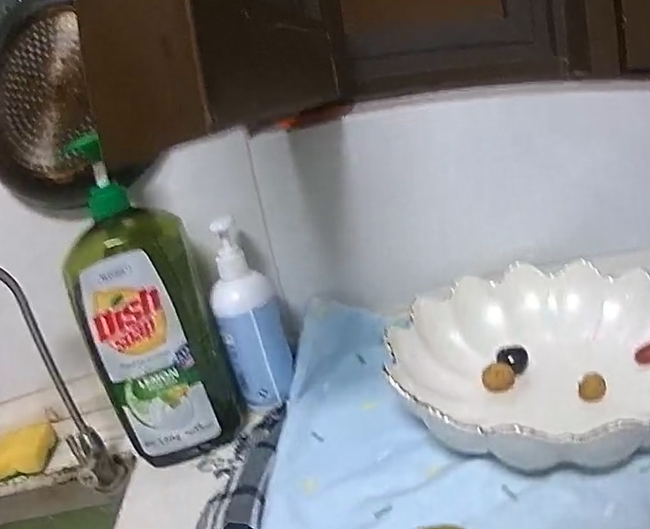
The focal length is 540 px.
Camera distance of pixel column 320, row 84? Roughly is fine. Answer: 414 mm.
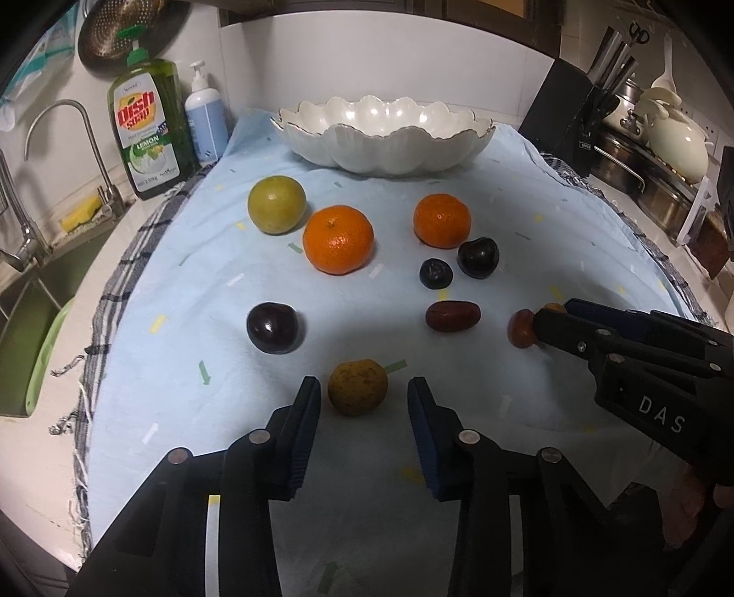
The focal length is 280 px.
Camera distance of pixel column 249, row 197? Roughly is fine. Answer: 195 mm.
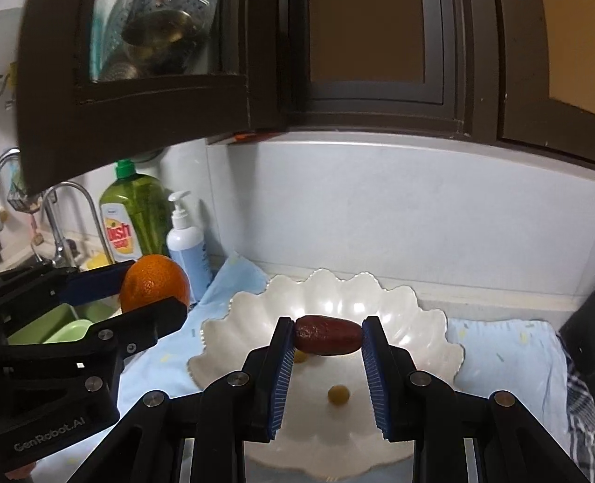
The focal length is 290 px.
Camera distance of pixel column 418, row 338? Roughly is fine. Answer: 307 mm.
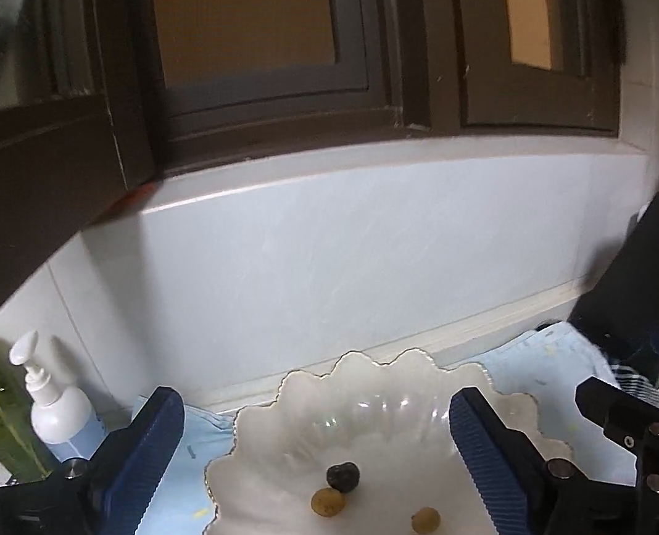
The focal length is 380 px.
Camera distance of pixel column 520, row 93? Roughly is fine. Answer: 385 mm.
